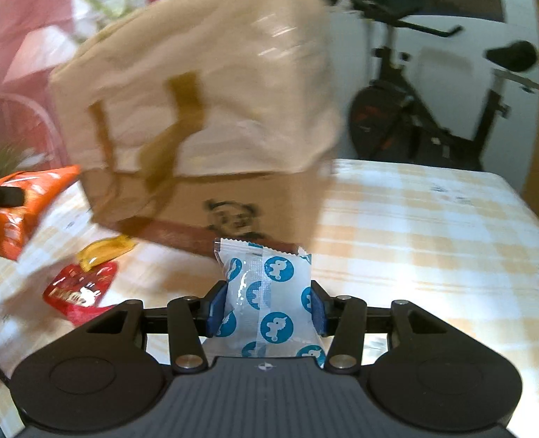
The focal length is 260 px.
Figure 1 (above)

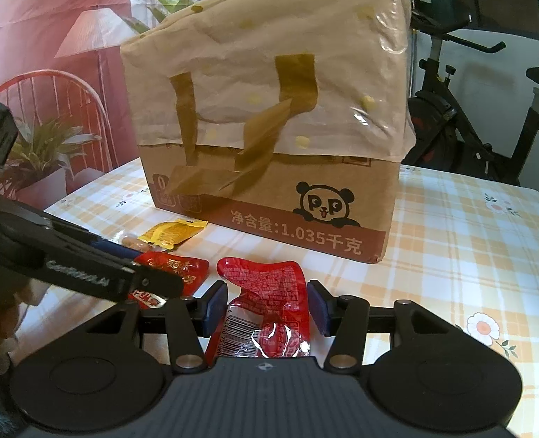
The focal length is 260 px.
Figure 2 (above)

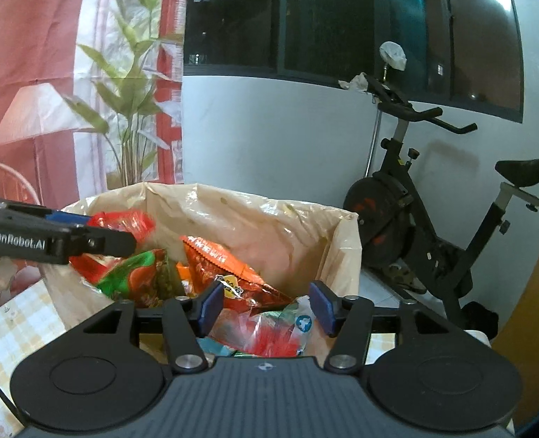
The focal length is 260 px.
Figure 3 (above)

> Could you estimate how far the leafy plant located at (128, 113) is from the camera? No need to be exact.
60cm
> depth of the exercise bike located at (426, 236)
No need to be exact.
92cm
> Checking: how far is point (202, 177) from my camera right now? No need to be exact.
116cm
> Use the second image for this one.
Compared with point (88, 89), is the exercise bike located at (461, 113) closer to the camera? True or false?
False
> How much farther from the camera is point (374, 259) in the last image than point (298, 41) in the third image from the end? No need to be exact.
116cm
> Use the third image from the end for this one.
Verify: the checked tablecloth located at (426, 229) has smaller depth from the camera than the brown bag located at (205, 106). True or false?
False
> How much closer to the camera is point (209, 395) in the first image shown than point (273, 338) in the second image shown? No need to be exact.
7cm
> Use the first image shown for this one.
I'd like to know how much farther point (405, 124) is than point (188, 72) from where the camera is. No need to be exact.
90cm
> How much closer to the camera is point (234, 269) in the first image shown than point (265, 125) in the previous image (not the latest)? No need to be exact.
6cm
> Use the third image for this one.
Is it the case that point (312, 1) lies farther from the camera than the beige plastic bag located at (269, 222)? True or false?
True
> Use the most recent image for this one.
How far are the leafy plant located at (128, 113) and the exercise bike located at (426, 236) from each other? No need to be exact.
112cm
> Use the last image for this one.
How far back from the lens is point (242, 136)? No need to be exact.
117cm
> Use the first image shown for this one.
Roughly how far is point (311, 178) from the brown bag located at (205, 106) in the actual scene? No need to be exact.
9cm
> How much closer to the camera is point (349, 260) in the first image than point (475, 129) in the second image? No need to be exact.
76cm
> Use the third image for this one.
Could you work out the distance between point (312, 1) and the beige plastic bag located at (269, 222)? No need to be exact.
156cm
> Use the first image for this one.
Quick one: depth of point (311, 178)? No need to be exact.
19cm
